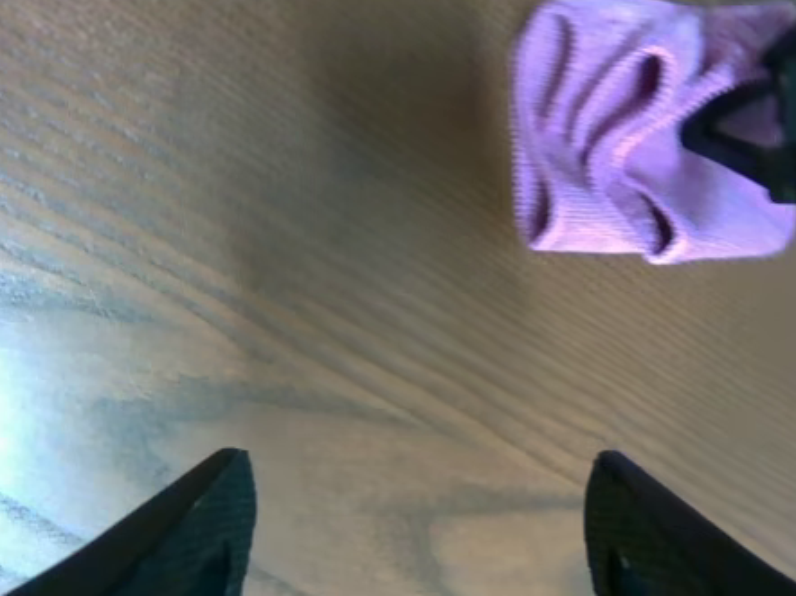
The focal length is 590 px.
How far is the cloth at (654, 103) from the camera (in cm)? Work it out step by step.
Actual span ≈ 11.2 cm
Edge pixels: (654, 0), (654, 261)
Span in the image = 261 − 0 = 261 px
Distance from the camera = focal length × actual span / span in the image = 590 × 11.2 / 261 = 25.3 cm
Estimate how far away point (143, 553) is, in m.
0.062
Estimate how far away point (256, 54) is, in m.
0.200
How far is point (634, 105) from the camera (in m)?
0.244
